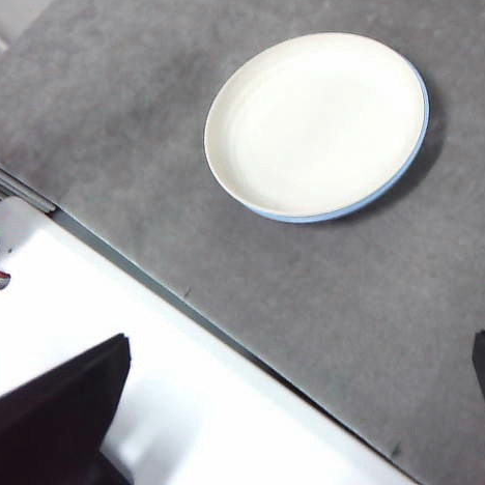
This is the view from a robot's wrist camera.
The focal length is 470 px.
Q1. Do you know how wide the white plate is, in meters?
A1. Roughly 0.197 meters

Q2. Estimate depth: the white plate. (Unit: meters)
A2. Roughly 0.448 meters

